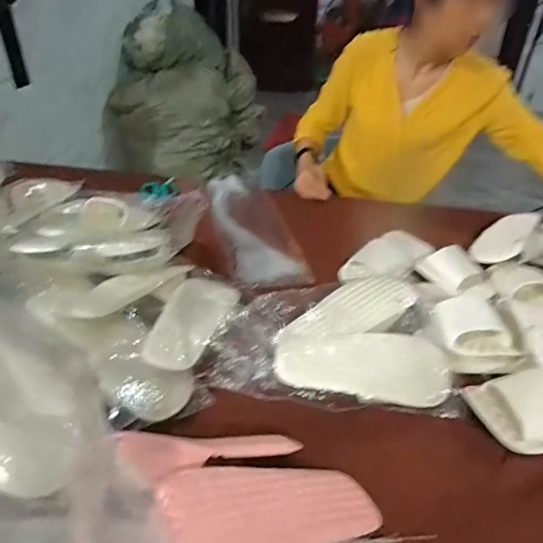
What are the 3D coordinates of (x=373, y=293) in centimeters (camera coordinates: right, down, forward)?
(15.7, 3.4, 67.9)

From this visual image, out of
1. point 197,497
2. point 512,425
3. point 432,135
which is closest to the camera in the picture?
point 197,497

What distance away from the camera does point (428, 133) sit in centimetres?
112.3

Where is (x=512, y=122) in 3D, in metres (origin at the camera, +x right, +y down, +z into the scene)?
(0.544, -0.337, 0.997)

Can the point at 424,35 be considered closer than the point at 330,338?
No

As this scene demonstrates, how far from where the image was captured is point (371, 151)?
1.200 metres

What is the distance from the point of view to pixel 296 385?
570 millimetres

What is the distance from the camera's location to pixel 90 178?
1020mm

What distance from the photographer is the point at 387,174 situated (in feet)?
3.974

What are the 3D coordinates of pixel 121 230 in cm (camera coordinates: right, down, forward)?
(-28.5, -7.7, 84.2)

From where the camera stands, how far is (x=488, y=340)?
2.101 feet

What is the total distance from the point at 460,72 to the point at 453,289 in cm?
58.1

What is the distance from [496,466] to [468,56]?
90.0cm

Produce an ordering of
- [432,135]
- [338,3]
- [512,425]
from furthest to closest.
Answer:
[338,3] → [432,135] → [512,425]

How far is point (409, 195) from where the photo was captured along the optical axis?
1.210 meters

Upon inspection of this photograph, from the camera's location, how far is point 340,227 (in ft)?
3.121

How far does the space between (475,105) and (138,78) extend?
6.542 ft

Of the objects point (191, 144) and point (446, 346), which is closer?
point (446, 346)

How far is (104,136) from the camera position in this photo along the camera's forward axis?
2401mm

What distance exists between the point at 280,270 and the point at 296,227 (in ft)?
0.546

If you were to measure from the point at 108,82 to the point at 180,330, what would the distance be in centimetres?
237.1

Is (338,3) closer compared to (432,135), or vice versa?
(432,135)

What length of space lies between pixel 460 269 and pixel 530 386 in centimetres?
27.8
